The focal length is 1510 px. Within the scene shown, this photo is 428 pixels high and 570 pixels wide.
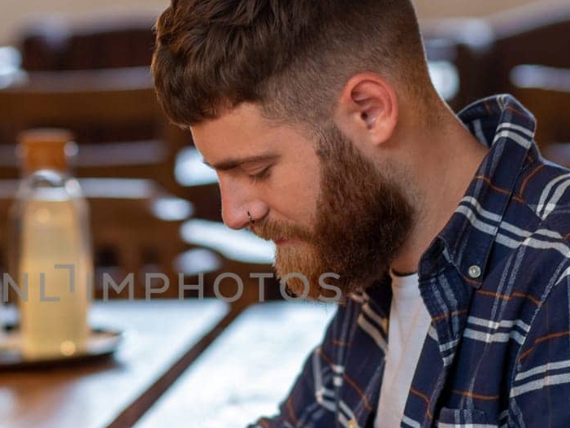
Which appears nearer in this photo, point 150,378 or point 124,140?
point 150,378

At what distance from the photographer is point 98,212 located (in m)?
2.27

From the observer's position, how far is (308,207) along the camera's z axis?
1.17 m

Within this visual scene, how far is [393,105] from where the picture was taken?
1.16 metres

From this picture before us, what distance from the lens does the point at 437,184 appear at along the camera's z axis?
120 cm

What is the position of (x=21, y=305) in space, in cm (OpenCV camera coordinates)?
(-31, 11, 177)

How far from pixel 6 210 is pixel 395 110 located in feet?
3.95

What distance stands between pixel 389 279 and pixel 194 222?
130 cm

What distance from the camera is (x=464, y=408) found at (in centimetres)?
109

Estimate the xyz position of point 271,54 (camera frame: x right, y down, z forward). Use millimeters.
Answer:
(-11, -118, 1129)

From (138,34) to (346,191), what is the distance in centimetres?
347

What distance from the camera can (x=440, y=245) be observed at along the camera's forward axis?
43.8 inches

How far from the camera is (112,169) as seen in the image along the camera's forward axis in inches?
121

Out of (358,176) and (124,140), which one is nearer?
(358,176)

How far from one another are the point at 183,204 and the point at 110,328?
0.59m

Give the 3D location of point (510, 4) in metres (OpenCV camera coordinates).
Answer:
(0.77, -0.71, 5.31)

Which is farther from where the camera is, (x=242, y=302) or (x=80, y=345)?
(x=242, y=302)

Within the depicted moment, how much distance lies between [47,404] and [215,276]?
2.48ft

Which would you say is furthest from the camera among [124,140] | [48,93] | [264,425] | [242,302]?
[124,140]

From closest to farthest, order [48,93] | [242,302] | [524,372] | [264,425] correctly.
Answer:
1. [524,372]
2. [264,425]
3. [242,302]
4. [48,93]

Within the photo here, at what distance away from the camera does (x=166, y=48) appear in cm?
117

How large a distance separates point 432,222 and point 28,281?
68cm

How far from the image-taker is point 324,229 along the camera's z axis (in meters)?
1.16
